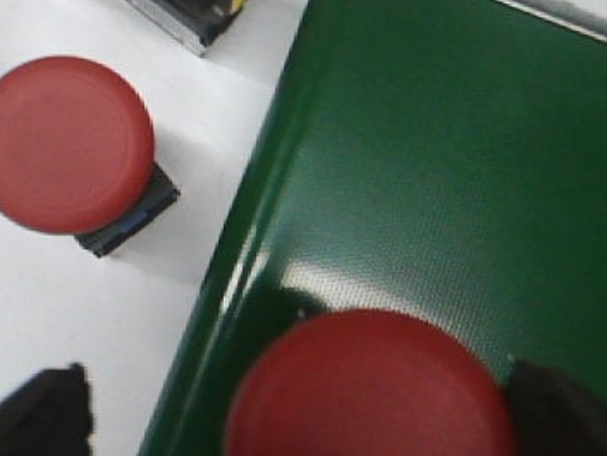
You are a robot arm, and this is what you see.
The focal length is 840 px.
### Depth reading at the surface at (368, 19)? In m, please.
0.190 meters

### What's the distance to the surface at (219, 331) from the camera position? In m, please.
0.185 meters

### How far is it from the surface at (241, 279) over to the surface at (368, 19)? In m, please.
0.065 meters

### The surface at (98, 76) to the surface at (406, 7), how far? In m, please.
0.070 meters

